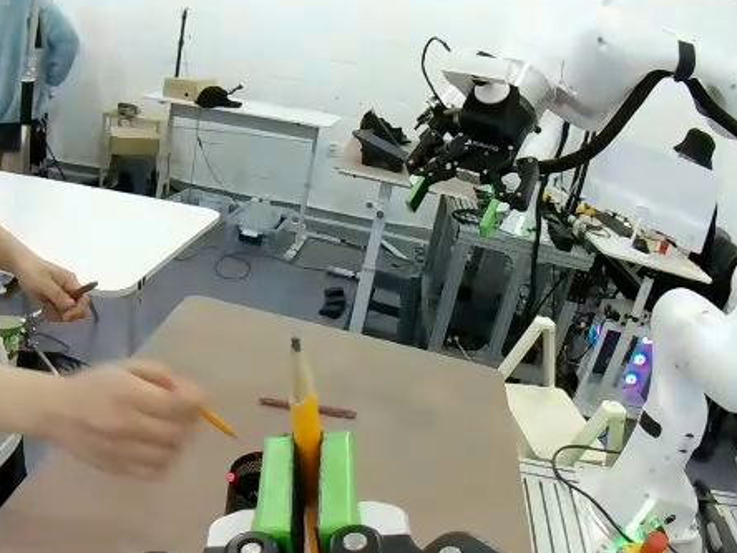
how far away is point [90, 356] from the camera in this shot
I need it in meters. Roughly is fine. 2.4
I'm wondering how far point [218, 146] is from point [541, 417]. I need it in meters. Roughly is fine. 3.7
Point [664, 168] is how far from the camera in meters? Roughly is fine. 2.5
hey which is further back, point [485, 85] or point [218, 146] point [218, 146]
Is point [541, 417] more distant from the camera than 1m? yes
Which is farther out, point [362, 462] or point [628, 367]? point [628, 367]
